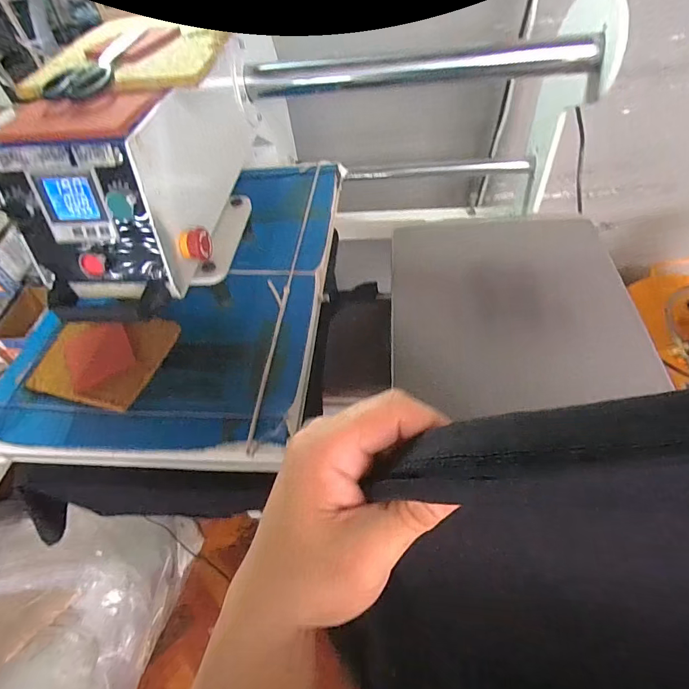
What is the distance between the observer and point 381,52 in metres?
0.900

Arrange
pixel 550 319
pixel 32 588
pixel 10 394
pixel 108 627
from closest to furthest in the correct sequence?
pixel 10 394
pixel 550 319
pixel 108 627
pixel 32 588

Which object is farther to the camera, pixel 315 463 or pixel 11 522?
pixel 11 522

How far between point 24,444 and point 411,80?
82.2cm

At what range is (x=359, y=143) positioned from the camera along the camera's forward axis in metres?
1.049

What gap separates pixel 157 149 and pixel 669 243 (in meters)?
1.396

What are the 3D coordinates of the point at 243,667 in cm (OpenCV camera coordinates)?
(-5.0, 16.1, 21.1)

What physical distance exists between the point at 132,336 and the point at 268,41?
2.161 ft

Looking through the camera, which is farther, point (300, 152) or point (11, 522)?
point (11, 522)

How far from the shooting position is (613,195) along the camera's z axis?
1.154 m

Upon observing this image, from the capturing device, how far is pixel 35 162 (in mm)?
401

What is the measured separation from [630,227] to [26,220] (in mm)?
1421

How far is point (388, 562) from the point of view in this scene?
165 mm

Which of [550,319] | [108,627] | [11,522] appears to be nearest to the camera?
[550,319]

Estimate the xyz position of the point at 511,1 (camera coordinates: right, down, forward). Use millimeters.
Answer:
(336, -689, 847)

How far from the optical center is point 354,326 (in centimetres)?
85.7

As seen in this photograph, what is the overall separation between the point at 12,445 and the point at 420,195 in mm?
1091

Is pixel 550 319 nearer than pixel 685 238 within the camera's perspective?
Yes

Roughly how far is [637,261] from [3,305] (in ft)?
5.482

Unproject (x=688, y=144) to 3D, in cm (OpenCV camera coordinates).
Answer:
(86.6, -50.4, 106.2)

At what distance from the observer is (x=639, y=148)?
106.8cm

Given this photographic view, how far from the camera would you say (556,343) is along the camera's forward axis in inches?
26.57

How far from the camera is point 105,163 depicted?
0.395 meters
